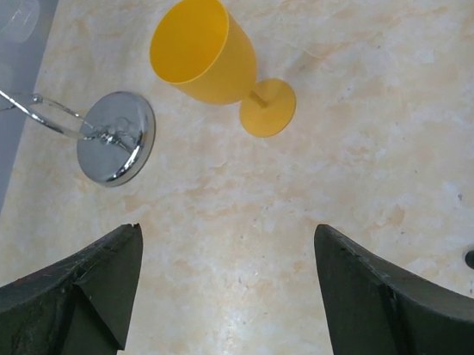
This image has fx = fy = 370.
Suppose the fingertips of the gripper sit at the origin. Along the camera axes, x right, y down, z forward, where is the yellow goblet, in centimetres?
(-3.0, -14.6, 21.6)
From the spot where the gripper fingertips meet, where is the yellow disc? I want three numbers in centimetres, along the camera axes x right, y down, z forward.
(3.9, -9.4, 30.3)
